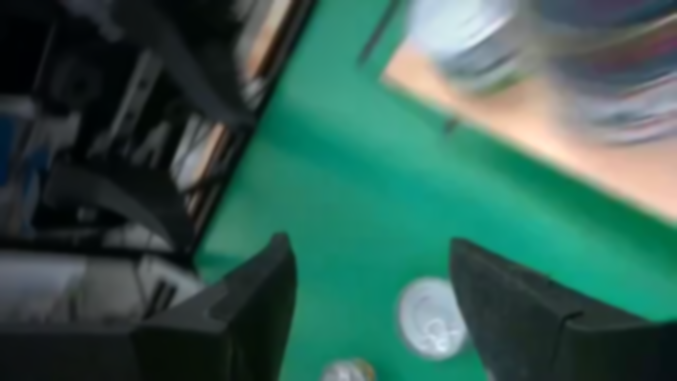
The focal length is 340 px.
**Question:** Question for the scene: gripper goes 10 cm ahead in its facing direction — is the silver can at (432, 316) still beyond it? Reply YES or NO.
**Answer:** YES

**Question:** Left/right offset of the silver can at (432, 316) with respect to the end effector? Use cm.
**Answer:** 8.6 cm to the right

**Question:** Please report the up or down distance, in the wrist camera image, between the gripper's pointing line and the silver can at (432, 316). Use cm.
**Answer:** 20.4 cm down

